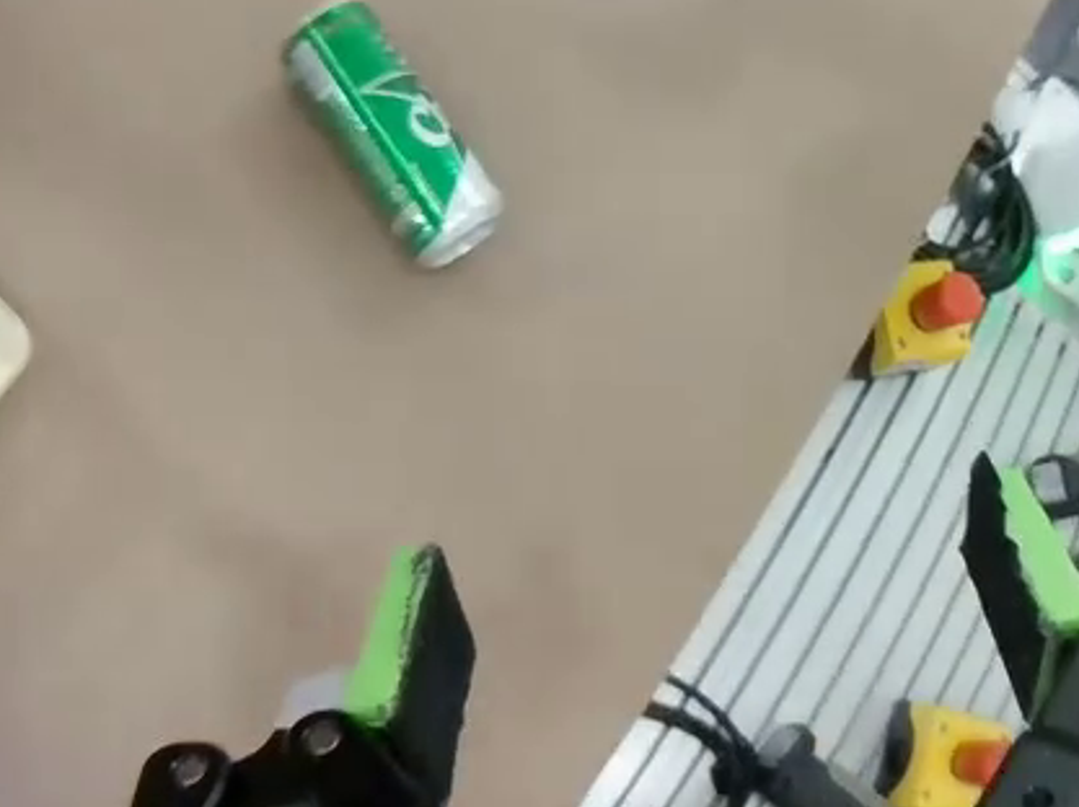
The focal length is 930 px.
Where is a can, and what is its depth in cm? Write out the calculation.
Location: (392, 130)
Endpoints: (347, 162), (434, 102)
Apparent size = sqrt((434 - 347)**2 + (162 - 102)**2) = 106 px
True size ~ 5.2 cm
Depth = focal length * true size / apparent size = 930 * 5.2 / 106 = 45.6 cm
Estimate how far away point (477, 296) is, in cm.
46.7
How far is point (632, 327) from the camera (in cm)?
49.6
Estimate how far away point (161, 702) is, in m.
0.35
